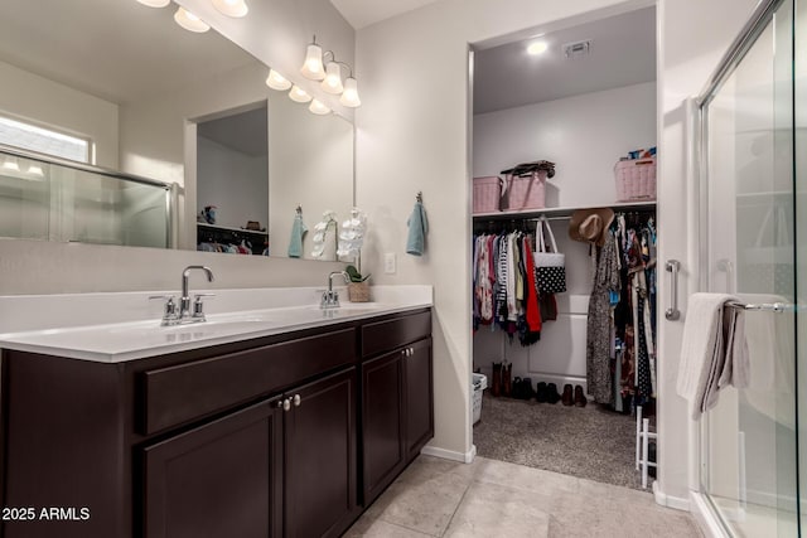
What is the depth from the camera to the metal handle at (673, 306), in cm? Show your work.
Edges: (672, 259), (672, 321)
Real size parallel to the image plane ~ 27.7 cm
Size in the image = 321 - 259 = 62 px
Focal length ~ 390 px
Depth = focal length * real size / size in the image = 390 * 27.7 / 62 = 174.2 cm
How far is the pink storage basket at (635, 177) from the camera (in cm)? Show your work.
Edges: (635, 159), (635, 201)
Real size parallel to the image plane ~ 29.9 cm
Size in the image = 201 - 159 = 42 px
Depth = focal length * real size / size in the image = 390 * 29.9 / 42 = 277.6 cm
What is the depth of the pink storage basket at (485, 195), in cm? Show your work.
Edges: (487, 176), (487, 213)
Real size parallel to the image plane ~ 30.9 cm
Size in the image = 213 - 176 = 37 px
Depth = focal length * real size / size in the image = 390 * 30.9 / 37 = 325.7 cm
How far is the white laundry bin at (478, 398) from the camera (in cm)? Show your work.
Edges: (478, 372), (478, 422)
Real size parallel to the image plane ~ 34.7 cm
Size in the image = 422 - 372 = 50 px
Depth = focal length * real size / size in the image = 390 * 34.7 / 50 = 270.7 cm
